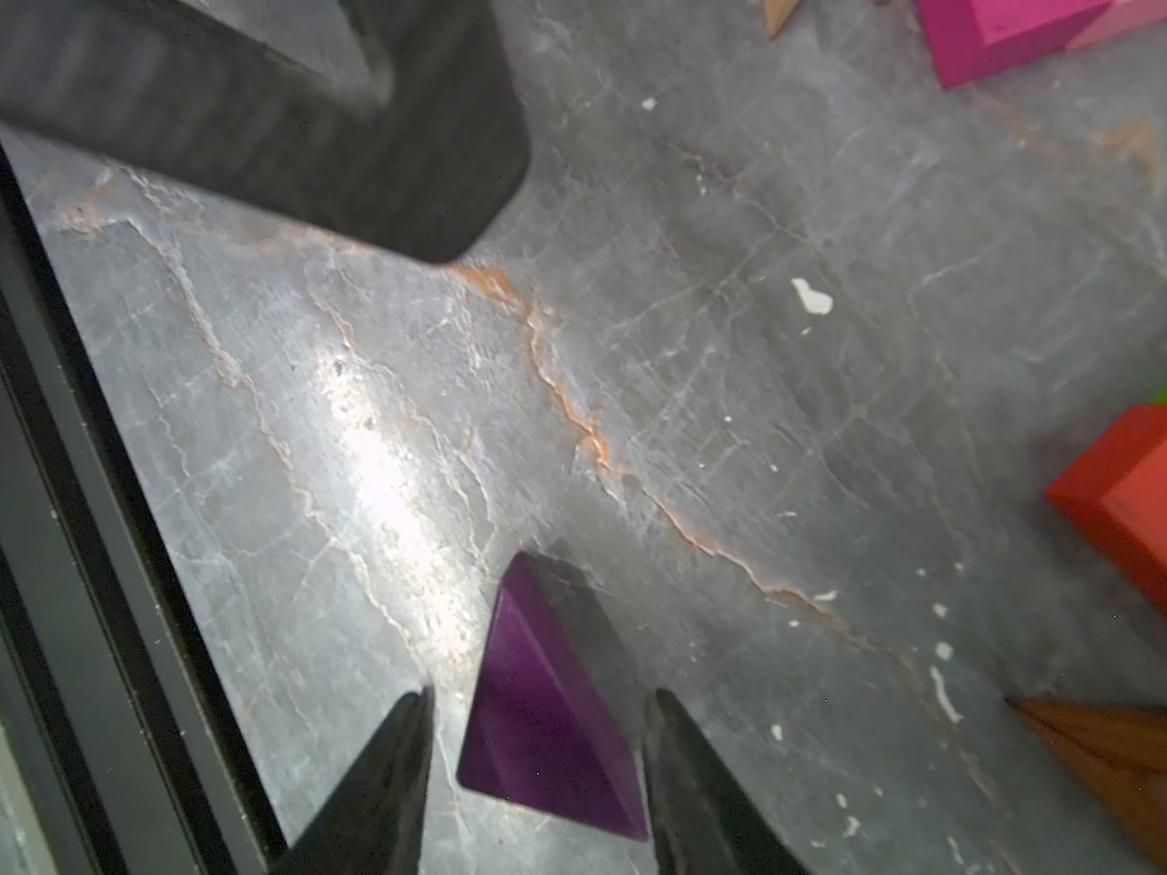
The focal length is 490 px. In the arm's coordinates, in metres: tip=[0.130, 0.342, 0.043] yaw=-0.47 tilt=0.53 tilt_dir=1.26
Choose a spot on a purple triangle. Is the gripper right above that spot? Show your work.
Purple triangle: at (544, 743)
Going straight down, the gripper lands at: (541, 702)
Error right in the image: about 0.000 m
Error up in the image: about -0.008 m
Image right, in the arm's axes = (cos(yaw), sin(yaw)) = (cos(-0.47), sin(-0.47)) = (0.892, -0.453)
Image up, in the arm's axes = (-sin(yaw), cos(yaw)) = (0.453, 0.892)
Move = error right * image right + error up * image up = 0.000 * (0.892, -0.453) + (-0.008) * (0.453, 0.892) = (-0.004, -0.007) m
Goal = tip + move = (0.130, 0.342) + (-0.004, -0.007) = (0.126, 0.335) m
Length of the move = sqrt((-0.004)^2 + (-0.007)^2) = 0.008 m
Lined up (within 0.02 m)? 0.008 < 0.02, so yes
